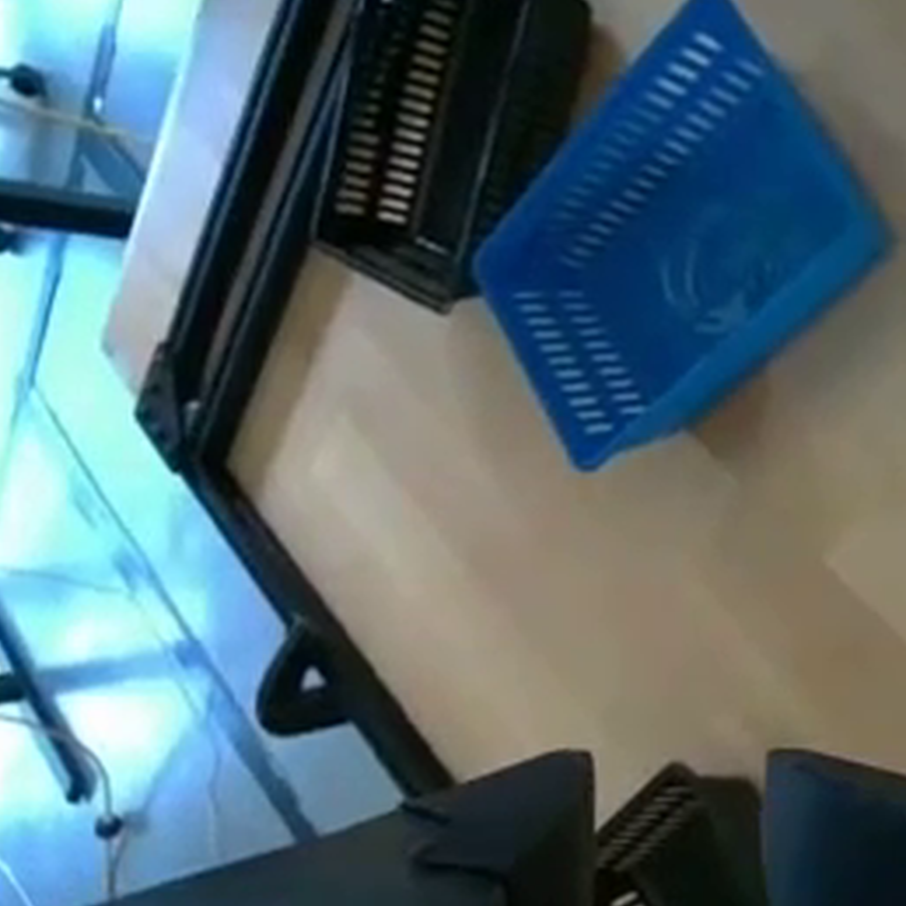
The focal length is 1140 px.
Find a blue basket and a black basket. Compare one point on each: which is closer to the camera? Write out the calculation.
Blue basket: at (690, 232), depth ≈ 48.6 cm
Black basket: at (466, 75), depth ≈ 56.1 cm
Compare the depths: 48.6 < 56.1
Closer to the camera: blue basket
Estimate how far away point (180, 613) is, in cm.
270.3
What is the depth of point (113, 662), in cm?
298.4
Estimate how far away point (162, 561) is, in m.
2.733
